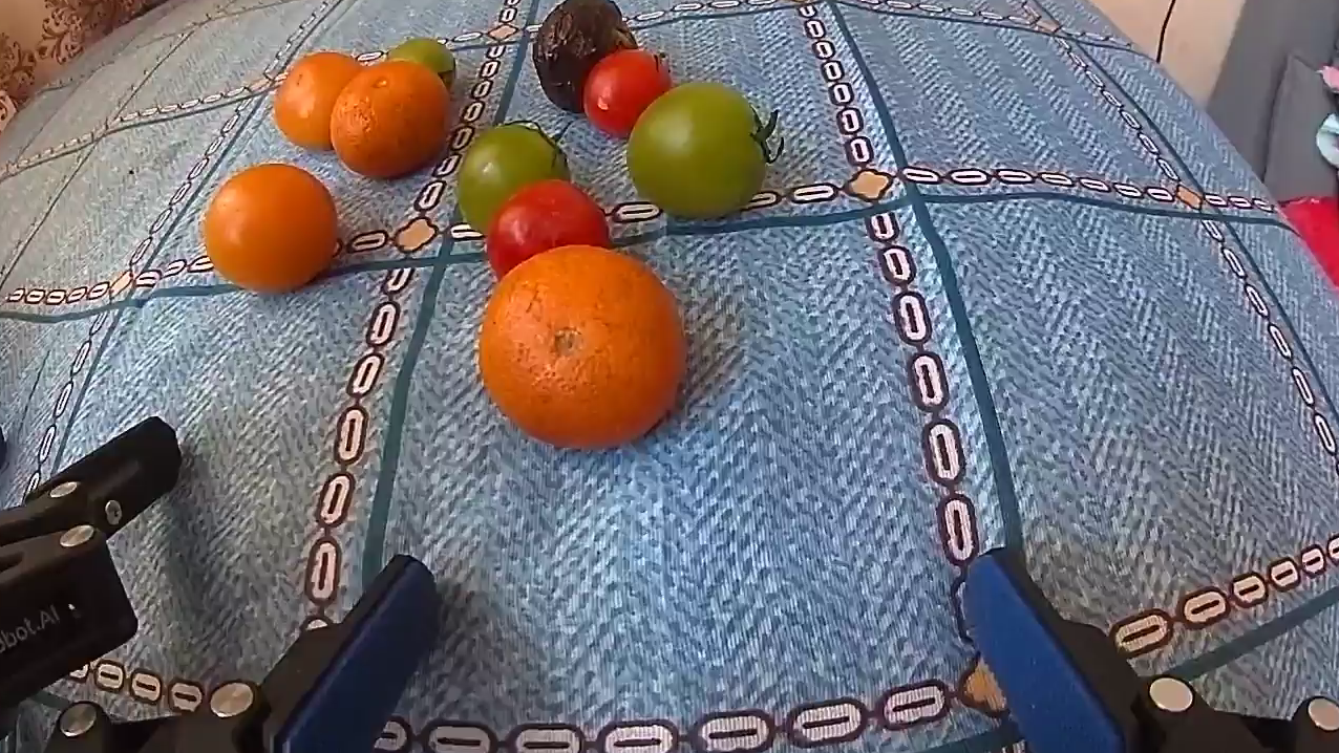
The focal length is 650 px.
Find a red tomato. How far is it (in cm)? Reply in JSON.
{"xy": [546, 216], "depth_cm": 13.5}
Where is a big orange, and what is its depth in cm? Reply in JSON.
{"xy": [580, 335], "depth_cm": 10.8}
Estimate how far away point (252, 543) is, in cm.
11.2
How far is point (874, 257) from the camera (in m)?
0.153
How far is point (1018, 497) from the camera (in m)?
0.114
